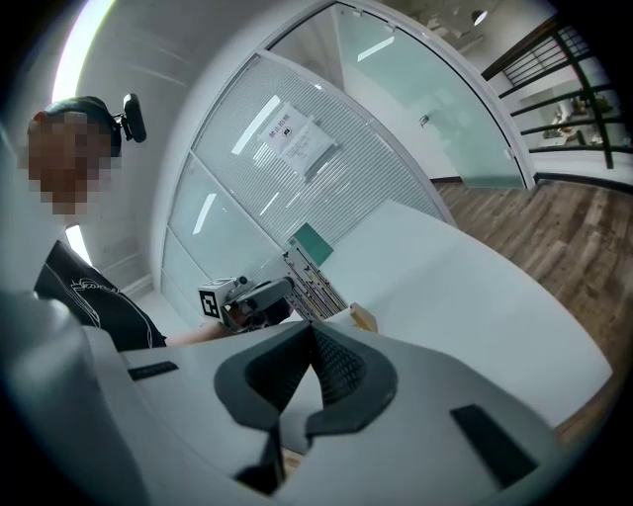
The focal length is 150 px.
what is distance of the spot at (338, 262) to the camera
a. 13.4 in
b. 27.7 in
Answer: b. 27.7 in
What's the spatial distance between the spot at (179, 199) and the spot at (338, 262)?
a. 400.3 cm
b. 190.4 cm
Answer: b. 190.4 cm
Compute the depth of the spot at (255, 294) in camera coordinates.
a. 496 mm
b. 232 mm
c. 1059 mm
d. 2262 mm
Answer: b. 232 mm
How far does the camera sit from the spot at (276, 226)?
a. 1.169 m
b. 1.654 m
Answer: a. 1.169 m
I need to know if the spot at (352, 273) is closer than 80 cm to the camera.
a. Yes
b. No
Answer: a. Yes
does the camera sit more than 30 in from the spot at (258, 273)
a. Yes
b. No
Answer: a. Yes
